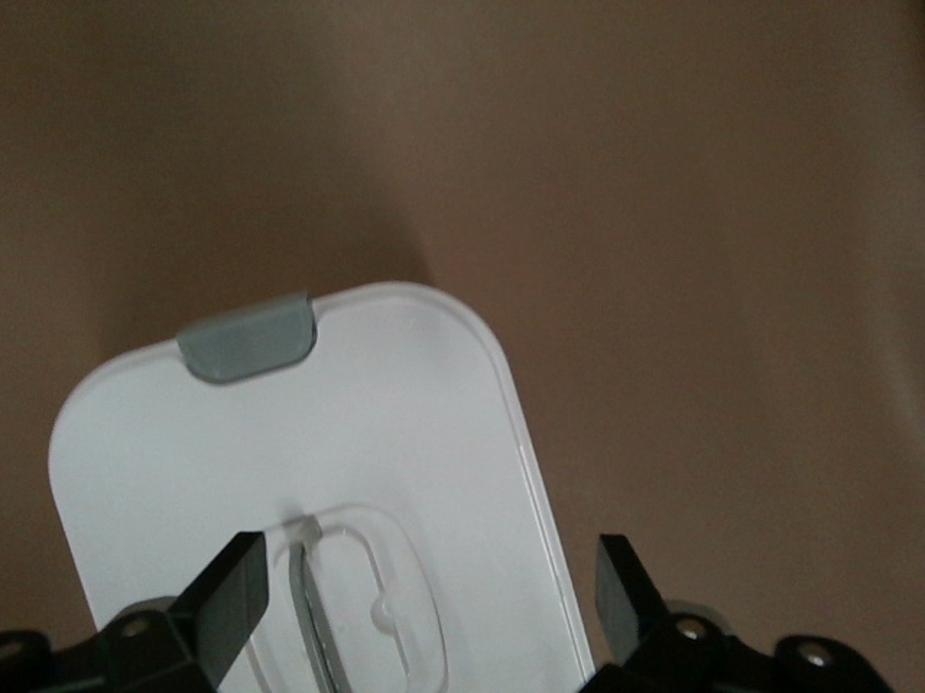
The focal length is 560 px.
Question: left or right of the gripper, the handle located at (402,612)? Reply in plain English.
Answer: Horizontally, the handle located at (402,612) is offset from the gripper to the left.

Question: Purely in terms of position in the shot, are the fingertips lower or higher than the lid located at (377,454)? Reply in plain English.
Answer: The fingertips are lower in the shot.

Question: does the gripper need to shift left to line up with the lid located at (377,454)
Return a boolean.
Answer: True

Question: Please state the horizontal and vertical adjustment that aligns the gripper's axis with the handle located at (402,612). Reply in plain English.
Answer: To line the gripper up with the handle located at (402,612) in its own frame, it should move 2.2 cm left and 7.9 cm down.

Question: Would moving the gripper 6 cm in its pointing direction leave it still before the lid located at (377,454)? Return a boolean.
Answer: True

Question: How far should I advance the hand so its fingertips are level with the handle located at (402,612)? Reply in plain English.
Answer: Counting only the direction the gripper points, the handle located at (402,612) is ahead of the jaw tips by 11.1 cm.

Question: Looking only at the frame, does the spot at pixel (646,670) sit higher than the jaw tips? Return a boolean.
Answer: False.

